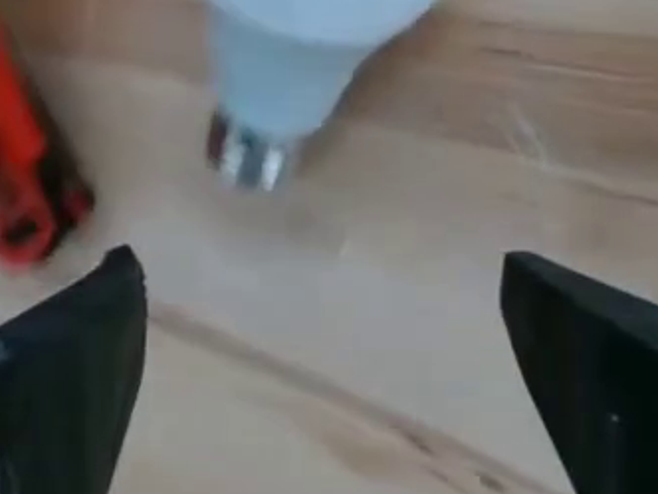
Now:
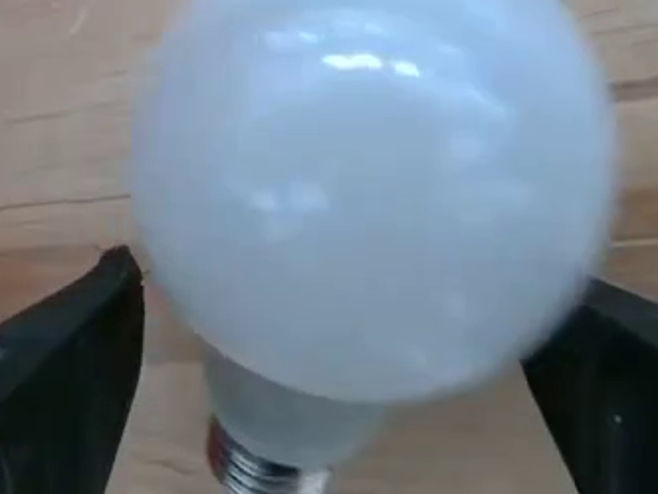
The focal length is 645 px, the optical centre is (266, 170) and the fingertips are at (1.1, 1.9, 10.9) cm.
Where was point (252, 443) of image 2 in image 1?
[238, 110]
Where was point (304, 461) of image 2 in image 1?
[273, 125]
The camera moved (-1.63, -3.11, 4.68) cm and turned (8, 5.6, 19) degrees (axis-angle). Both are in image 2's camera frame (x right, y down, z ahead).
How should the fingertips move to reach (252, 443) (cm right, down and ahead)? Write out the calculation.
Match in image 1: (238, 110)
Lens distortion: small
Without the rotation = (238, 110) rotated by (-8, -5.6, -19) degrees = (172, 221)
Parallax in y = 221 - 443 = -222 px
Pixels from centre = 221 - 170 = 51 px
Depth = (focal length * move down - pixels from centre * move ahead) / parallax = (645 * (-3.11) - 51 * 4.68) / (-222) = (-2005.95 - 238.68) / (-222) = -2244.63 / (-222) = 10.1 cm
Right of the camera = (x - centre x) * depth / focal length = (252 - 266) * 10.1 / 645 = -0.2 cm
Down from the camera = (y - centre y) * depth / focal length = (443 - 170) * 10.1 / 645 = 4.3 cm
From the fingertips = (right, down, depth) - fingertips = (-0.2, 4.3, 10.1) - (1.1, 1.9, 10.9) = (-1.3, 2.4, -0.8) cm
Would the fingertips close on that exact spot? no
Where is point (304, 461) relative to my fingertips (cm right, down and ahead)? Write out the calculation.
Match in image 1: (273, 125)
Lens distortion: small
Without the rotation = (273, 125) rotated by (-8, -5.6, -19) degrees = (211, 224)
Parallax in y = 224 - 461 = -237 px
Pixels from centre = 224 - 170 = 54 px
Depth = (focal length * move down - pixels from centre * move ahead) / parallax = (645 * (-3.11) - 54 * 4.68) / (-237) = (-2005.95 - 252.72) / (-237) = -2258.67 / (-237) = 9.5 cm
Right of the camera = (x - centre x) * depth / focal length = (304 - 266) * 9.5 / 645 = 0.6 cm
Down from the camera = (y - centre y) * depth / focal length = (461 - 170) * 9.5 / 645 = 4.3 cm
From the fingertips = (right, down, depth) - fingertips = (0.6, 4.3, 9.5) - (1.1, 1.9, 10.9) = (-0.5, 2.4, -1.4) cm
Would the fingertips close on that exact spot? no
